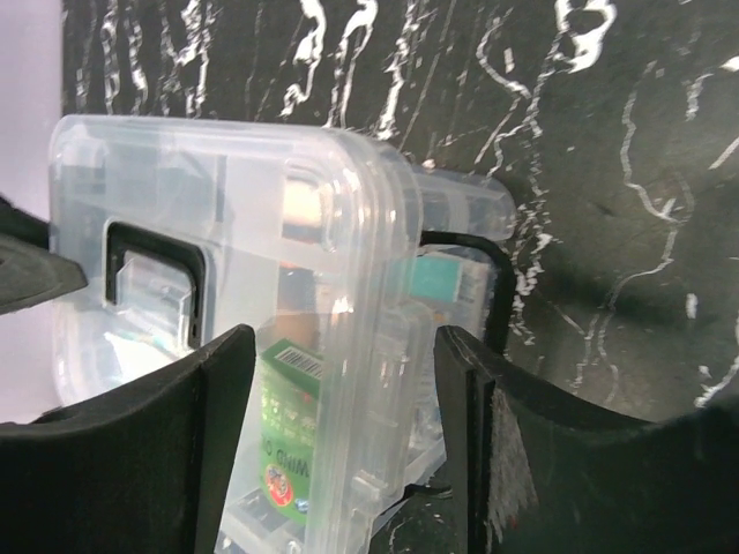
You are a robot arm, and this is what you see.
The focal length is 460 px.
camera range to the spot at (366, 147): 13cm.
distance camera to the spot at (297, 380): 15cm.
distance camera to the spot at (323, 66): 29cm.
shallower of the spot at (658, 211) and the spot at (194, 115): The spot at (658, 211).
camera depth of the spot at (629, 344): 20cm.
